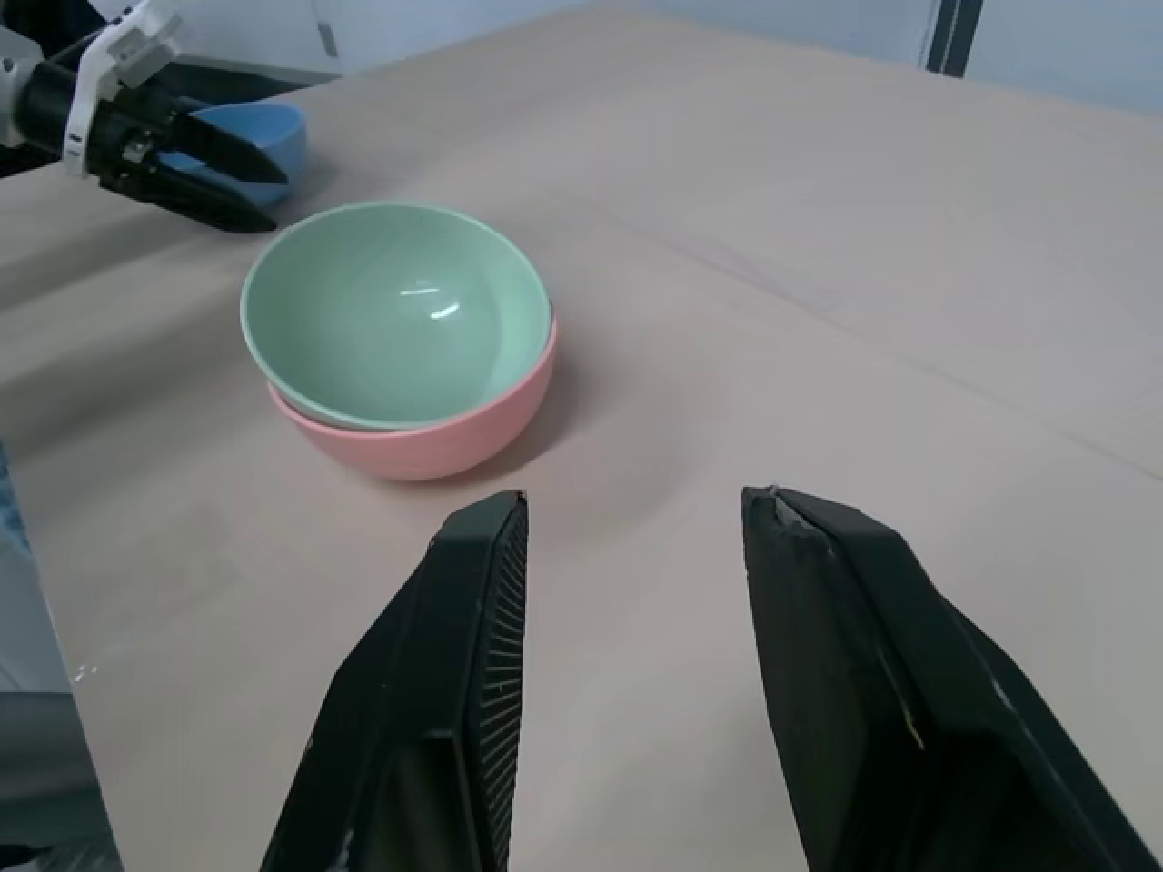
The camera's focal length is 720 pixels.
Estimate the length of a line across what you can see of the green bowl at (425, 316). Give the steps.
Physical span ≈ 12.6 cm
Edge pixels: (242, 316), (549, 316)
Span in the image = 549 − 242 = 307 px
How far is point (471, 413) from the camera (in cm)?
27.8
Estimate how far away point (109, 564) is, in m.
0.315
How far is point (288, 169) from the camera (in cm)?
52.0
